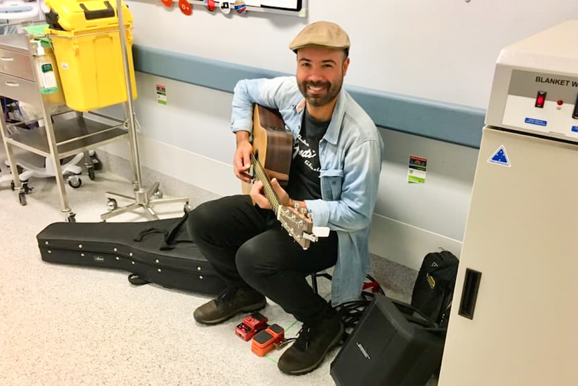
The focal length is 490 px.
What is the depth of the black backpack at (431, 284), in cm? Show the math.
Edges: (448, 251), (435, 325)
Physical span ≈ 27.7 cm
Apparent span = √((448 - 435)² + (325 - 251)²) = 75 px
Distance from the camera = focal length × physical span / apparent span = 490 × 27.7 / 75 = 181.0 cm
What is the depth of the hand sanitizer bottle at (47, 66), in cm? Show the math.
Edges: (42, 39), (50, 94)
Physical span ≈ 26.4 cm
Apparent span = √((50 - 42)² + (94 - 39)²) = 56 px
Distance from the camera = focal length × physical span / apparent span = 490 × 26.4 / 56 = 231.0 cm
